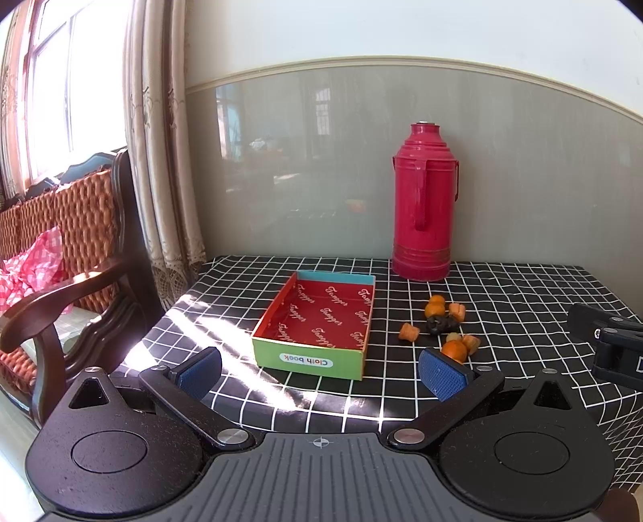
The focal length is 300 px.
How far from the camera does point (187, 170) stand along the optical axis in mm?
753

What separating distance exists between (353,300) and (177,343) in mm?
358

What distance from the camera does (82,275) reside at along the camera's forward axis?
634mm

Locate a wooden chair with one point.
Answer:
[60, 281]

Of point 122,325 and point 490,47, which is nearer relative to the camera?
point 490,47

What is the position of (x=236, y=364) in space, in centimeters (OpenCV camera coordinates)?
(-13.3, 13.9, 45.1)

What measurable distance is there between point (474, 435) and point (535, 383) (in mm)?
35

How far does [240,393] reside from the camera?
0.397 metres

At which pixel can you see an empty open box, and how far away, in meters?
(325, 321), 0.554 meters

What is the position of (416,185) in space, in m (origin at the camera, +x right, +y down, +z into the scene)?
(0.197, -0.189, 0.579)

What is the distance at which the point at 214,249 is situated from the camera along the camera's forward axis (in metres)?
0.920

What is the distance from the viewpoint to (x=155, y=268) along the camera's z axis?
80.4 centimetres

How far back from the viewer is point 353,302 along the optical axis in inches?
23.99

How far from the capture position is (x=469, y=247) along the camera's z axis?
0.762m

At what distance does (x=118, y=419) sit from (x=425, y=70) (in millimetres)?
840

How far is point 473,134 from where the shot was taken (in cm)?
63.8

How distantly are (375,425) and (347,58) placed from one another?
80.1 centimetres

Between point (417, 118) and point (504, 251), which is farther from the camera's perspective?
point (504, 251)

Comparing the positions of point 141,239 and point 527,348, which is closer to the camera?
point 527,348
